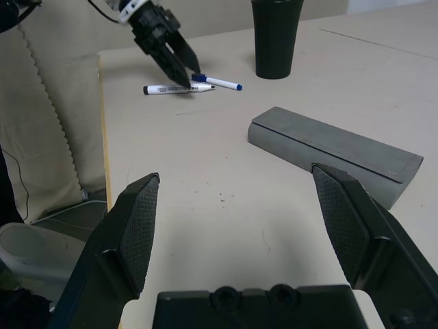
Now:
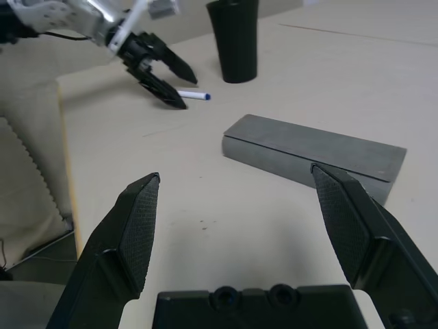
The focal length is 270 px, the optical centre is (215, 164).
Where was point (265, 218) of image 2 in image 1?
[279, 201]
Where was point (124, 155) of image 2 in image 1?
[156, 129]
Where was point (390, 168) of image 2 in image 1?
[404, 171]
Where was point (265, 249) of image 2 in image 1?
[276, 226]
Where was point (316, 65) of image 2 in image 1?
[349, 72]
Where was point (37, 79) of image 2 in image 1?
[77, 52]
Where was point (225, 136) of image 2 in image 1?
[252, 122]
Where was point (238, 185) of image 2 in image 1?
[258, 169]
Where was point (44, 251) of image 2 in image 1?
[60, 215]
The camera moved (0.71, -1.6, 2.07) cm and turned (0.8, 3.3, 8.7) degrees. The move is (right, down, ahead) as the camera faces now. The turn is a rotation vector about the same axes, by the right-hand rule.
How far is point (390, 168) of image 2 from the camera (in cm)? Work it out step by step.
Match in image 1: (404, 171)
Lens distortion: small
With the camera's turn undone = (404, 171) rotated by (-0.8, -3.3, -8.7) degrees = (381, 148)
Disparity in y = 148 - 168 = -20 px
Pixels from centre = 148 - 164 = -16 px
Depth = (focal length · move down - pixels from centre · move ahead) / disparity = (270 · (-1.6) - (-16) · 2.07) / (-20) = (-432 - (-33.12)) / (-20) = -398.88 / (-20) = 19.9 cm
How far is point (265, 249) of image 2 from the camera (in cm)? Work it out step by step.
Match in image 1: (276, 226)
Lens distortion: small
With the camera's turn undone = (276, 226) rotated by (-0.8, -3.3, -8.7) degrees = (269, 220)
Disparity in y = 220 - 249 = -29 px
Pixels from centre = 220 - 164 = 56 px
Depth = (focal length · move down - pixels from centre · move ahead) / disparity = (270 · (-1.6) - 56 · 2.07) / (-29) = (-432 - 115.92) / (-29) = -547.92 / (-29) = 18.9 cm
